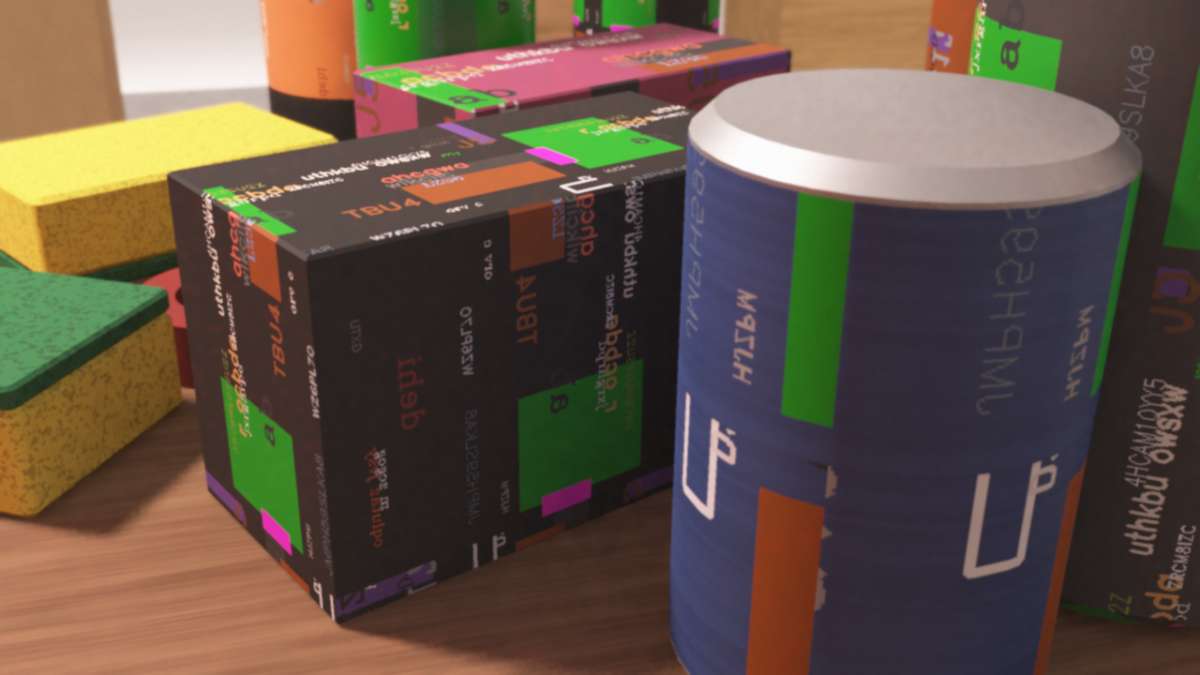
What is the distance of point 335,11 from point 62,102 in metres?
2.62

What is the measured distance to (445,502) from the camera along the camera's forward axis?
270 mm

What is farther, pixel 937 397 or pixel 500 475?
pixel 500 475

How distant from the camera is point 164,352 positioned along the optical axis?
340 mm

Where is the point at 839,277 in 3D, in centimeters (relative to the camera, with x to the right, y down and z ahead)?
(3.6, -0.9, 19.1)

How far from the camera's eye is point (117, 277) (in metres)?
0.43

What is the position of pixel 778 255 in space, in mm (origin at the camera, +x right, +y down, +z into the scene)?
(27, -13, 196)

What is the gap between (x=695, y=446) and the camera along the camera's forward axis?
0.23 meters

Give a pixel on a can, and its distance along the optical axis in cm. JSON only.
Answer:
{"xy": [888, 369], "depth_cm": 19.4}

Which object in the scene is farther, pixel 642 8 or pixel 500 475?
pixel 642 8

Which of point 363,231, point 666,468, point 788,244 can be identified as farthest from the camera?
point 666,468

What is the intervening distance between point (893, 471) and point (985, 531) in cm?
2.0

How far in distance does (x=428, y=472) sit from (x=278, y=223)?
0.06m

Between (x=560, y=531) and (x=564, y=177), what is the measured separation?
8.1cm

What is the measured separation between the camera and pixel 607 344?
0.934 feet

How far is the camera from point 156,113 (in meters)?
4.34

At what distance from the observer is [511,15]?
424mm

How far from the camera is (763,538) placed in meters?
0.22
